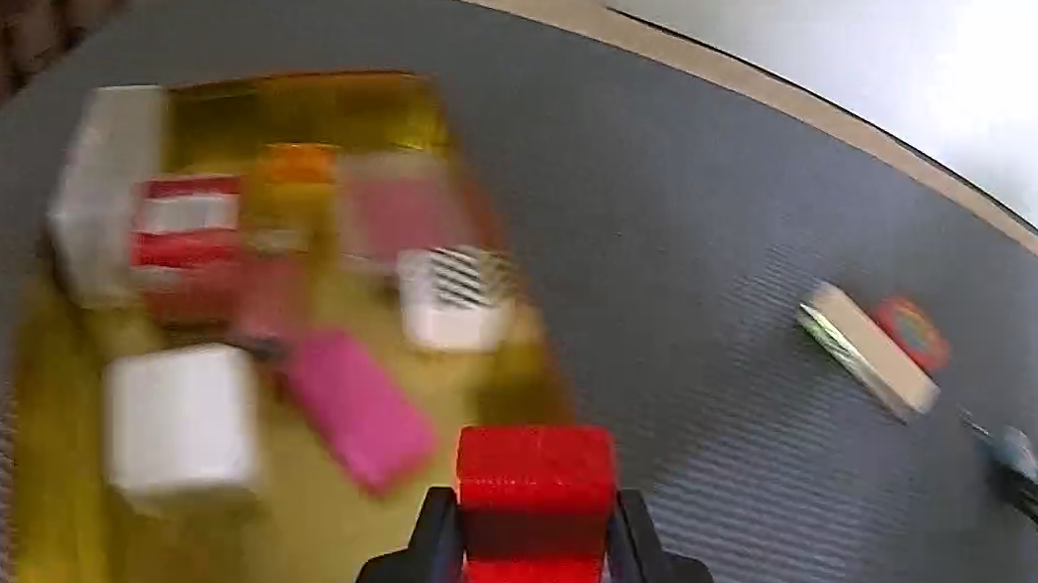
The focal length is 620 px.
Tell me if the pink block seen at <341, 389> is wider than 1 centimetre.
Yes.

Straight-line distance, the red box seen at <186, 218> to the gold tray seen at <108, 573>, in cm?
13.2

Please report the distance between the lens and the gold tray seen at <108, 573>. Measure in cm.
16.4

